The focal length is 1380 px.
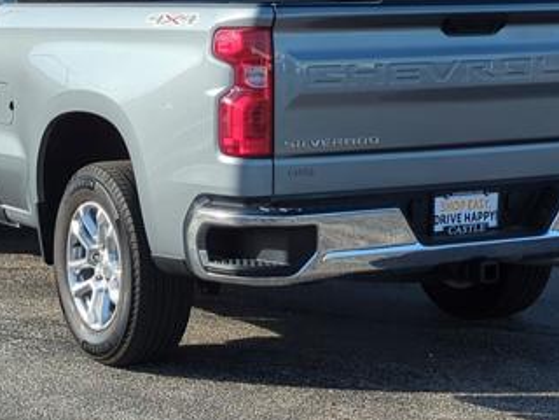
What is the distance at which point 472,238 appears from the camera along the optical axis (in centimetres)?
536

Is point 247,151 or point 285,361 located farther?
point 285,361

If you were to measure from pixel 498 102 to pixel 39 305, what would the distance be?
8.81 feet

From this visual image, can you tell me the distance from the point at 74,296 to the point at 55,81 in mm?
915

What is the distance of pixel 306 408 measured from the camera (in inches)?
208

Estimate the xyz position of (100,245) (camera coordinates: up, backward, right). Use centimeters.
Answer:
(-15, -570, -74)

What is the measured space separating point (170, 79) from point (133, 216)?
60cm

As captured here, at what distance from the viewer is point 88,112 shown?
5617 mm

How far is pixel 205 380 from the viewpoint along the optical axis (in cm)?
560

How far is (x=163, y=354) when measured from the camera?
5.70 metres

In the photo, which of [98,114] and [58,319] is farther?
[58,319]

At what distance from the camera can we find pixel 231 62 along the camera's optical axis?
482 cm

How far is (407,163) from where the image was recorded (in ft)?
16.8

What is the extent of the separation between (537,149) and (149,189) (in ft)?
5.05

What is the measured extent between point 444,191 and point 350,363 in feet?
3.33

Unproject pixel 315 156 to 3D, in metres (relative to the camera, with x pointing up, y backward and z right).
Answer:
(0.19, -4.95, 0.13)

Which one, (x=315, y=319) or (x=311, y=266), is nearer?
(x=311, y=266)

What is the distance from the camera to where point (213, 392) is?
5.44 metres

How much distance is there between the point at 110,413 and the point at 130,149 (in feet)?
3.31

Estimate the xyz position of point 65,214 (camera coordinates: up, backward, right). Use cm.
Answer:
(-2, -580, -90)

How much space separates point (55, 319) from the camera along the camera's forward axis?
6.57 m
